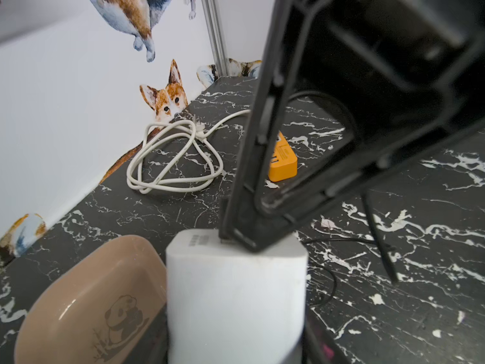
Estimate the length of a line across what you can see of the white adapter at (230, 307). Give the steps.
Physical span ~ 4.7 cm
Edge pixels: (167, 307), (305, 307)
Span in the image = 305 - 167 = 138 px
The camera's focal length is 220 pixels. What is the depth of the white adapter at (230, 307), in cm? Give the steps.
Depth = focal length * physical span / span in the image = 220 * 4.7 / 138 = 7.5 cm
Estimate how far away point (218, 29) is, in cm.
67.9
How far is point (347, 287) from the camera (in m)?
0.250
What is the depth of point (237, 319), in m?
0.071
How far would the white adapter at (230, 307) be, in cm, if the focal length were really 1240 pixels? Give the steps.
Depth = focal length * physical span / span in the image = 1240 * 4.7 / 138 = 42.2 cm
